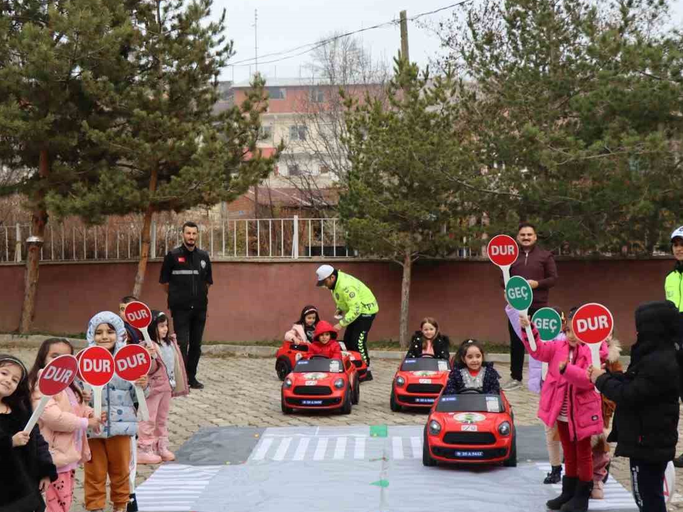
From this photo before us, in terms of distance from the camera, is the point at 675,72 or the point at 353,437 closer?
the point at 353,437

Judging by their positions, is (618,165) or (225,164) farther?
(225,164)

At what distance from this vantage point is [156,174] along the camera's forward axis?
55.5 ft

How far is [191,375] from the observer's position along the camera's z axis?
12162mm

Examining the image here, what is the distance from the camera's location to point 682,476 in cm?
743

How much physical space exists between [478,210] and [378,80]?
65.8 feet

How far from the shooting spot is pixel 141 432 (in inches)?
325

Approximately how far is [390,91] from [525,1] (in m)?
2.71

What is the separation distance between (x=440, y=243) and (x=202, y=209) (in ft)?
24.3

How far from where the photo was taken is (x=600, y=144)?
1352 cm

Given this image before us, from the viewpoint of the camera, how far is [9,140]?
1703 cm

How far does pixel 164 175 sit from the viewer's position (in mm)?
17211

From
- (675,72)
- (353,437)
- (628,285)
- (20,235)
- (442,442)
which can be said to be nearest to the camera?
(442,442)

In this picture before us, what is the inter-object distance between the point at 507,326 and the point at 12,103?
9421 millimetres

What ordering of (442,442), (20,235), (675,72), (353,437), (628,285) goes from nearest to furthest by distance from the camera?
(442,442) → (353,437) → (675,72) → (628,285) → (20,235)

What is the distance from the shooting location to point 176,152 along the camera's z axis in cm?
1637

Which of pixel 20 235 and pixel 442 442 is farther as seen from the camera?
pixel 20 235

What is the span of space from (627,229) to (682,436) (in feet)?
22.1

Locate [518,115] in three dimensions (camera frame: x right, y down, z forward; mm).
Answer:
(2874, -2276, 15047)

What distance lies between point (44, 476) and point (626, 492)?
427cm

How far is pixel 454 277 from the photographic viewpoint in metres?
16.9

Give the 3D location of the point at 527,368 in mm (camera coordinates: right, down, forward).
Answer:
(2848, 1723, 14043)

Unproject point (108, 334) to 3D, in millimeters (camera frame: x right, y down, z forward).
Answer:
(-1572, 533, 6256)
